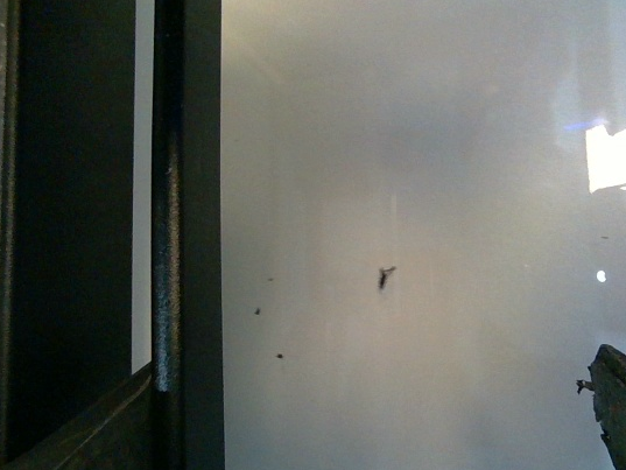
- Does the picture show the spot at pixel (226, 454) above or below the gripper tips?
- Below
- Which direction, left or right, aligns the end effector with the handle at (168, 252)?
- Left
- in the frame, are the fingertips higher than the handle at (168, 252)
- No
